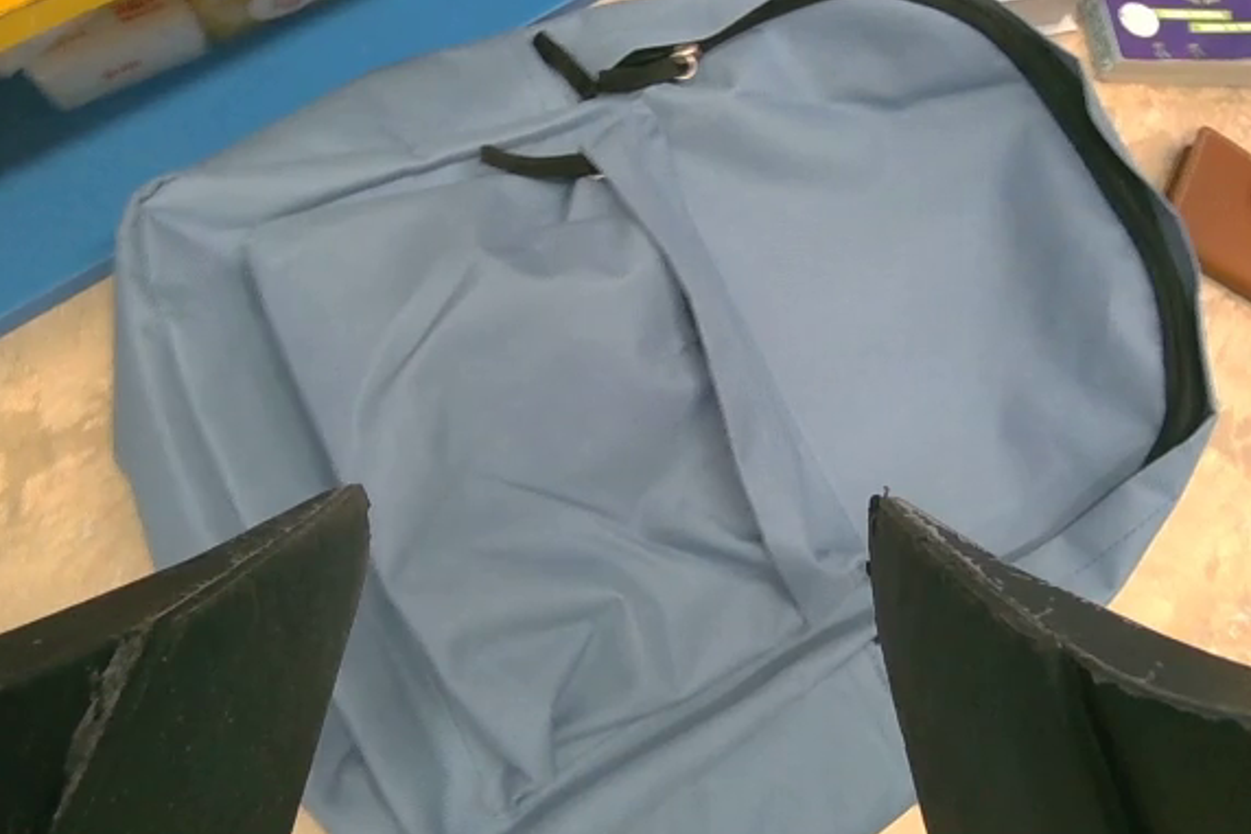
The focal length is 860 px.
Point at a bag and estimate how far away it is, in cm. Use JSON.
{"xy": [620, 325], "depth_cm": 32.2}
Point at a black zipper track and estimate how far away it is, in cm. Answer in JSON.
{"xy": [1057, 84], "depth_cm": 38.8}
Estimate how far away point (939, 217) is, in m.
0.409
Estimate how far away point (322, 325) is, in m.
0.302
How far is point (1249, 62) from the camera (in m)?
0.488
